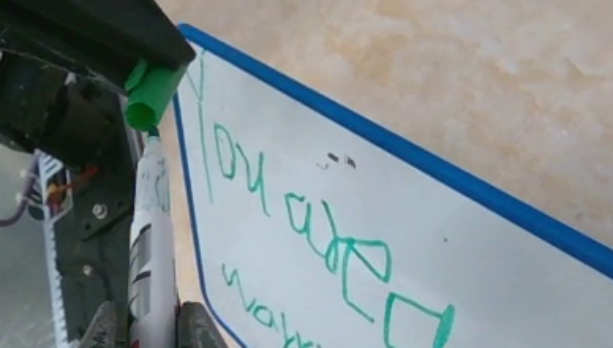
Tell me the distance from the viewpoint to the spot at (18, 70). (in millimetres) Number only.
519
Estimate how far from the lens the spot at (184, 296) is. (in millimetres) Number only.
516
Depth reading at the spot at (70, 211) (millimetres)? Number only.
618
The spot at (116, 125) closer than the spot at (236, 79)?
no
I want the one farther from the camera, the spot at (209, 242) or the spot at (144, 272).
spot at (209, 242)
I want to know how far the spot at (18, 70) is from the spot at (144, 272). (in millimetres) Number only.
440
how far apart the spot at (184, 296) and the spot at (209, 242)
(in millimetres) Number only.
117
